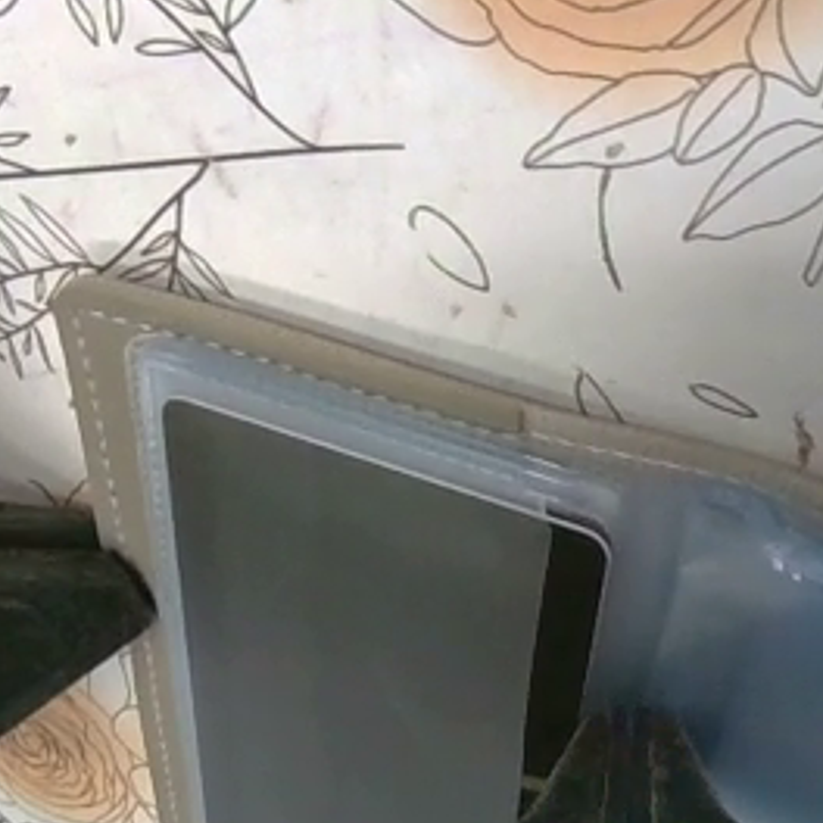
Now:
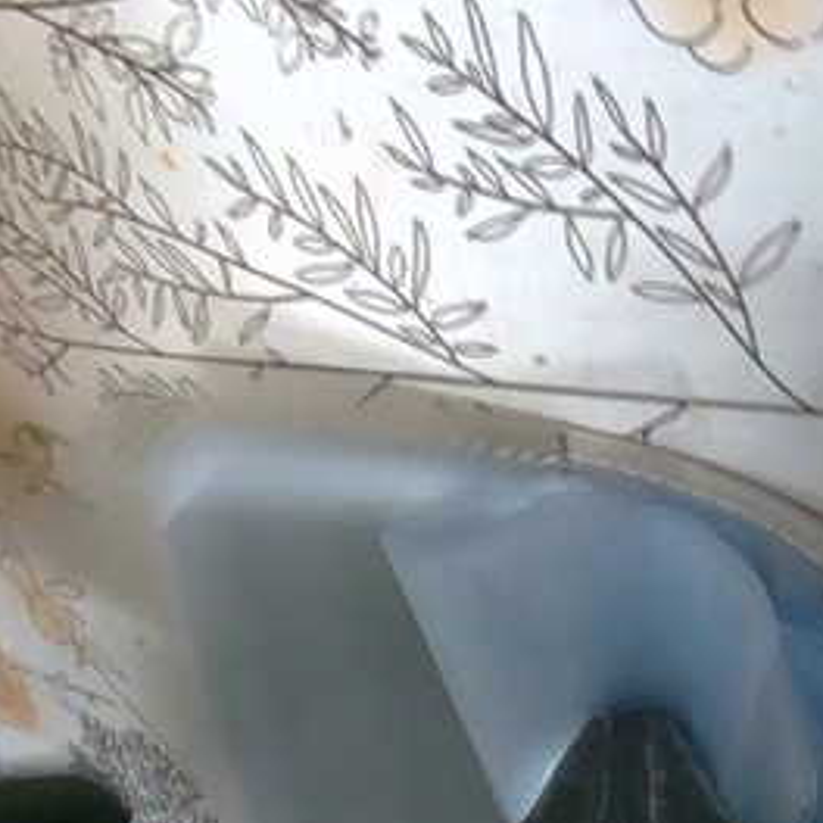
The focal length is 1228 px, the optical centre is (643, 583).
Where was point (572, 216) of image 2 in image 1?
out of view
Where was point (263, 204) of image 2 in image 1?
out of view
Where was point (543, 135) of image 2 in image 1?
out of view
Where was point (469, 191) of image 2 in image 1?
out of view
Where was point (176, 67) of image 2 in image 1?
out of view
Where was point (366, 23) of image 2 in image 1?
out of view
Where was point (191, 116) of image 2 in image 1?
out of view
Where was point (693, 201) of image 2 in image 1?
out of view
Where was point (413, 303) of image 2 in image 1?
out of view
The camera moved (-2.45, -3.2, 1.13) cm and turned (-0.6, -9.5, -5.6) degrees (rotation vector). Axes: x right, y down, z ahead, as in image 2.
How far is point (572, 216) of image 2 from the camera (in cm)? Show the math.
Match in image 1: out of view, so can't triangulate
Depth by eye ~ 12.0 cm
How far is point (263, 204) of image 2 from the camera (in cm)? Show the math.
Match in image 1: out of view, so can't triangulate
Depth by eye ~ 14.1 cm
